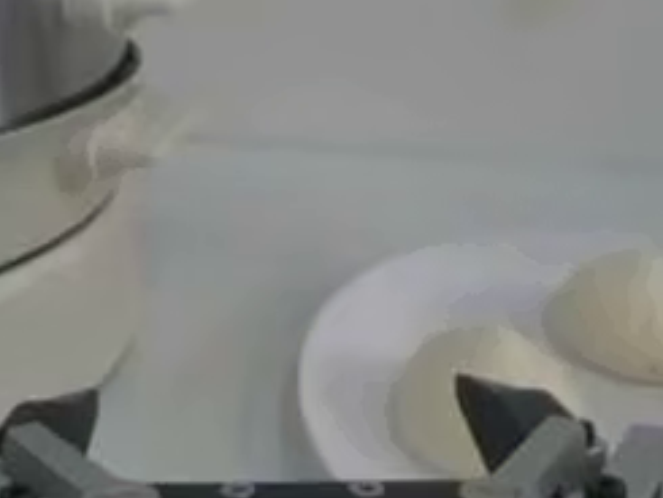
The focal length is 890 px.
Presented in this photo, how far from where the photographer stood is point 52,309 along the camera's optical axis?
0.371m

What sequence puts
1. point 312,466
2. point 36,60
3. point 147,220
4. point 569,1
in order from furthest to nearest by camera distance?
1. point 569,1
2. point 147,220
3. point 312,466
4. point 36,60

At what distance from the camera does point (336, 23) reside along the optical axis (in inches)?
27.40

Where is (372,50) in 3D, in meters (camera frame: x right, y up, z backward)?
(0.030, 0.157, -0.702)

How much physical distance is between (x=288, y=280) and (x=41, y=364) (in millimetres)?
194

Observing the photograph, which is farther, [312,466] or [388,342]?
[388,342]

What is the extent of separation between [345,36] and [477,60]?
105mm

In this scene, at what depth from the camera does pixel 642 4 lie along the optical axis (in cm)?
67.8

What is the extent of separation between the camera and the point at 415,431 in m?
0.389

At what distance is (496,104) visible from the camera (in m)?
0.716

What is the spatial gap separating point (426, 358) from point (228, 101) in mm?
383

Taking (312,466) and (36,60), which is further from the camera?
(312,466)

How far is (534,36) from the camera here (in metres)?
0.692

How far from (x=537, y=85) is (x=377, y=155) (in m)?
0.135

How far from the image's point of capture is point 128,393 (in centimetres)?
43.1

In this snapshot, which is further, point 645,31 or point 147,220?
point 645,31

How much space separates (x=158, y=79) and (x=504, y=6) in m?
0.281

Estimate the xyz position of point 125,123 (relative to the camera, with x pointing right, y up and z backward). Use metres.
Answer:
(-0.086, 0.053, -0.364)

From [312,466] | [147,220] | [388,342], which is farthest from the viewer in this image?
[147,220]

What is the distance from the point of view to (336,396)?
0.396 meters

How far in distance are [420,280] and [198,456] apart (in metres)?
0.164

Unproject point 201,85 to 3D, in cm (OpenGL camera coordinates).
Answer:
(-10.8, 13.6, -72.5)

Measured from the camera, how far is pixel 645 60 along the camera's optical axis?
69.6 cm
